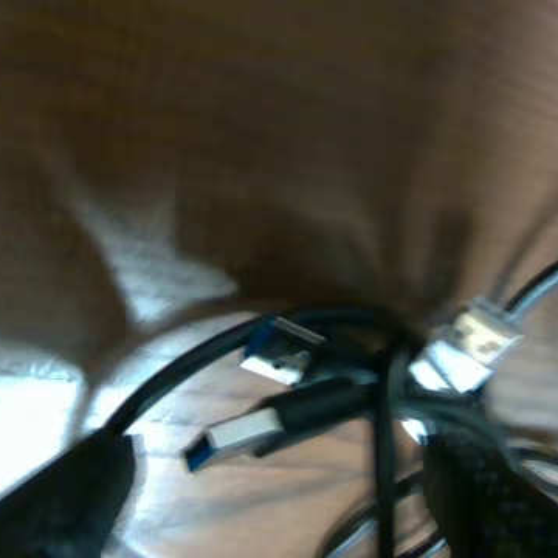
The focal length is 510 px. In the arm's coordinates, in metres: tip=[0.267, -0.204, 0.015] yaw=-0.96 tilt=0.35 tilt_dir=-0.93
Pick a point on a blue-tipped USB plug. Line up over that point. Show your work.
Blue-tipped USB plug: at (244, 437)
Spot straight below the gripper: (261, 433)
Error right in the image ≈ -0.004 m
Error up in the image ≈ 0.000 m
Image right, in the arm's axes = (cos(yaw), sin(yaw)) = (cos(-0.96), sin(-0.96)) = (0.574, -0.819)
Image up, in the arm's axes = (-sin(yaw), cos(yaw)) = (0.819, 0.574)
Move = error right · image right + error up · image up = -0.004 · (0.574, -0.819) + 0.000 · (0.819, 0.574) = (-0.002, 0.003) m
Goal = tip + move = (0.267, -0.204) + (-0.002, 0.003) = (0.265, -0.201) m
Length of the move = √((-0.002)² + 0.003²) = 0.004 m
Lined up already (within 0.02 m)? 0.004 < 0.02, so yes
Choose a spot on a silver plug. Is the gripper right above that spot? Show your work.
Silver plug: at (468, 343)
Spot straight below the gripper: (261, 433)
Error right in the image ≈ 0.045 m
Error up in the image ≈ 0.014 m
Image right, in the arm's axes = (cos(yaw), sin(yaw)) = (cos(-0.96), sin(-0.96)) = (0.574, -0.819)
Image up, in the arm's axes = (-sin(yaw), cos(yaw)) = (0.819, 0.574)
Move = error right · image right + error up · image up = 0.045 · (0.574, -0.819) + 0.014 · (0.819, 0.574) = (0.037, -0.029) m
Goal = tip + move = (0.267, -0.204) + (0.037, -0.029) = (0.304, -0.233) m
Length of the move = √(0.037² + (-0.029)²) = 0.047 m
Lined up (within 0.02 m)? 0.047 ≥ 0.02, so no
